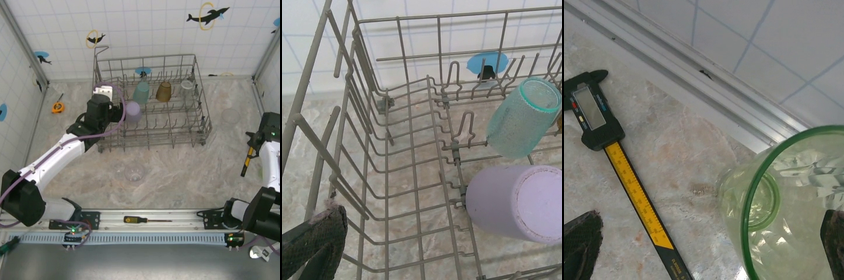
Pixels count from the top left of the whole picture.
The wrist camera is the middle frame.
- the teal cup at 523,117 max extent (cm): 11.5
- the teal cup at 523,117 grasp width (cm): 6.7
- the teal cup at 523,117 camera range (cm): 28.3
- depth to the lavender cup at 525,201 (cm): 18.3
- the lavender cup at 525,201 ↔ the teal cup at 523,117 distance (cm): 12.6
